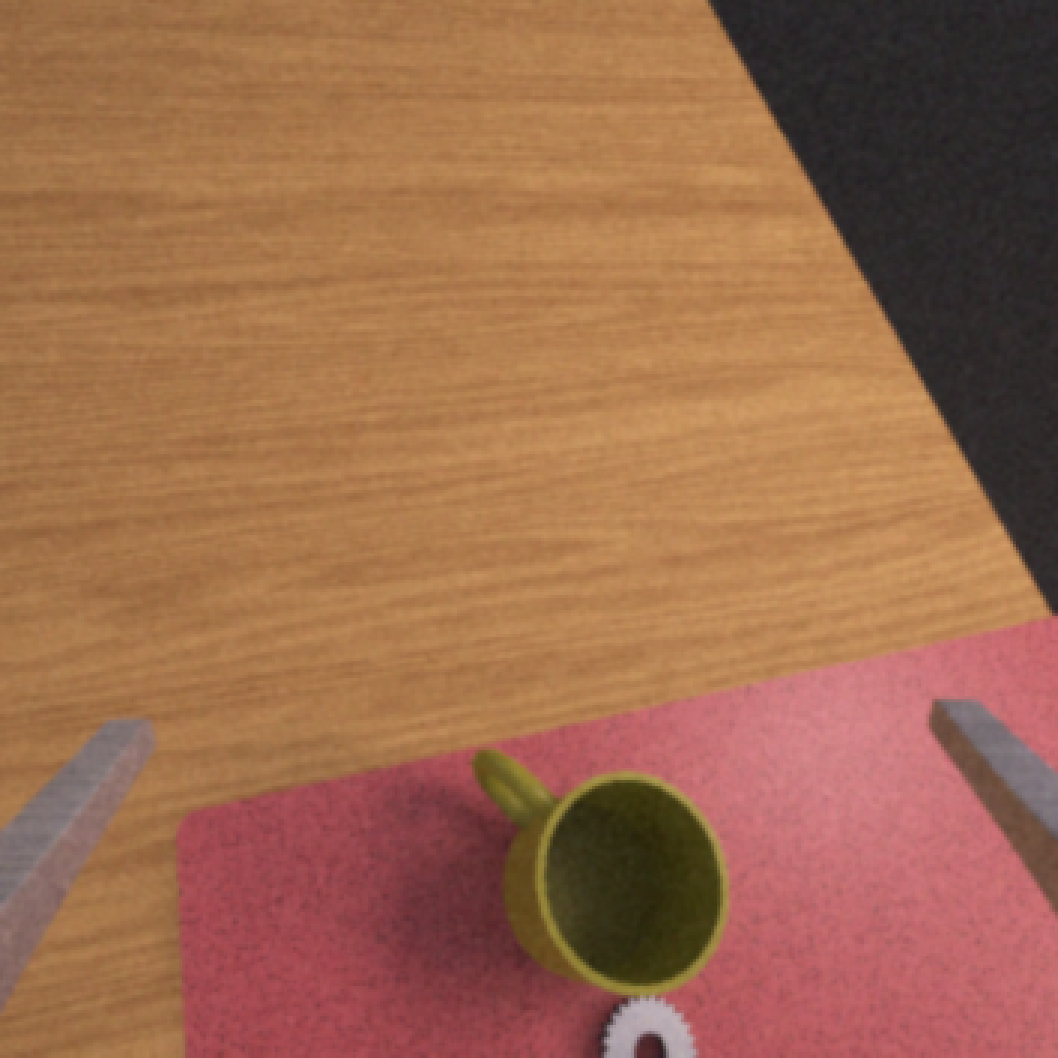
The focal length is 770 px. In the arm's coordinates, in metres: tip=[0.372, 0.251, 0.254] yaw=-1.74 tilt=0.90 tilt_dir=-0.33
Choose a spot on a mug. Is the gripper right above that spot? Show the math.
Mug: pixel (611, 877)
Where the gripper would land if it went straight down: (414, 862)
Gap right in the picture ~ 0.088 m
Gap up in the picture ~ -0.006 m
Picture right, in the arm's axes = (cos(yaw), sin(yaw)) = (cos(-1.74), sin(-1.74)) = (-0.168, -0.986)
Picture up, in the arm's axes = (-sin(yaw), cos(yaw)) = (0.986, -0.168)
Move = gap right * picture right + gap up * picture up = 0.088 * (-0.168, -0.986) + (-0.006) * (0.986, -0.168) = (-0.021, -0.086) m
Goal = tip + move = (0.372, 0.251) + (-0.021, -0.086) = (0.351, 0.165) m
Distance to move = sqrt((-0.021)**2 + (-0.086)**2) = 0.089 m
Lined up (within 0.02 m)? 0.089 >= 0.02, so no
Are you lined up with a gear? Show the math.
Gear: pixel (644, 1020)
Where the gripper would land if it went straight down: (414, 862)
Gap right in the picture ~ 0.095 m
Gap up in the picture ~ -0.060 m
Picture right, in the arm's axes = (cos(yaw), sin(yaw)) = (cos(-1.74), sin(-1.74)) = (-0.168, -0.986)
Picture up, in the arm's axes = (-sin(yaw), cos(yaw)) = (0.986, -0.168)
Move = gap right * picture right + gap up * picture up = 0.095 * (-0.168, -0.986) + (-0.060) * (0.986, -0.168) = (-0.075, -0.084) m
Goal = tip + move = (0.372, 0.251) + (-0.075, -0.084) = (0.297, 0.167) m
Distance to move = sqrt((-0.075)**2 + (-0.084)**2) = 0.113 m
Lined up (within 0.02 m)? 0.113 >= 0.02, so no
